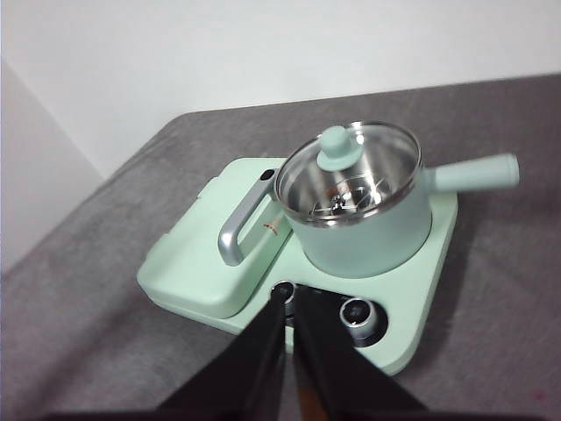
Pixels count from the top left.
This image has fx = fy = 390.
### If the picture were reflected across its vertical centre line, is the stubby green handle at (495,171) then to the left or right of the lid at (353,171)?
Left.

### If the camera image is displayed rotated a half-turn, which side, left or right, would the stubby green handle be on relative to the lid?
Left.

